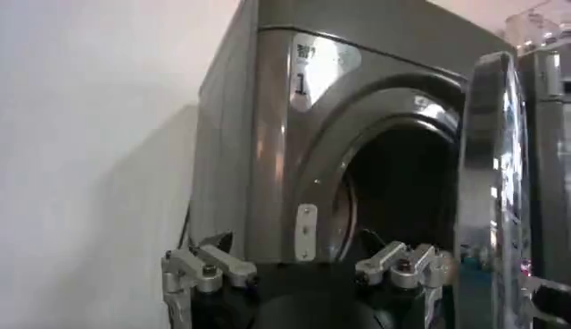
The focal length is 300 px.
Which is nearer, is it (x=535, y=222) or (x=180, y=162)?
(x=535, y=222)

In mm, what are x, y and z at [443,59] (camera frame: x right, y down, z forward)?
(303, -209, 562)

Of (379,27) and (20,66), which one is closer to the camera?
(379,27)

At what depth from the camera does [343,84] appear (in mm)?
464

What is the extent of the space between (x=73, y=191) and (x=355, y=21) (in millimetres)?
913

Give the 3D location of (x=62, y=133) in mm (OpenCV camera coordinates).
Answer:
(-676, -104, 883)

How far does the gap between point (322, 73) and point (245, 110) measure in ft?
0.428

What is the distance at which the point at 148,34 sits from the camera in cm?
101.1

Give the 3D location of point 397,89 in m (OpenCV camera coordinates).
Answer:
(0.198, -0.139, 0.522)

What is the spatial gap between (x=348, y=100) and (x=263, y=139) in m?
0.155

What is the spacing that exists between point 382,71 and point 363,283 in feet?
1.420

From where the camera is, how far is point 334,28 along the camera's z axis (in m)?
0.460

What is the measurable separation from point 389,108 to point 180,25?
2.897 ft

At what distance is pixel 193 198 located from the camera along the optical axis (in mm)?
922

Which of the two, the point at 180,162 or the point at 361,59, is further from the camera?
the point at 180,162

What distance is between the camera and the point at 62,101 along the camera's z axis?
2.914 feet

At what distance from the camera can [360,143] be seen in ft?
1.615

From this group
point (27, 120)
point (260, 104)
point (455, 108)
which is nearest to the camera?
point (260, 104)

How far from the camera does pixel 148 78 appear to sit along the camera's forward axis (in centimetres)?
100.4

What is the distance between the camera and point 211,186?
0.657m

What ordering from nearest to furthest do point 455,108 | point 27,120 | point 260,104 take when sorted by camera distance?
1. point 260,104
2. point 455,108
3. point 27,120

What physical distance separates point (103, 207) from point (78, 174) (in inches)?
4.81

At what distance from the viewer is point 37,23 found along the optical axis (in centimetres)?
87.6
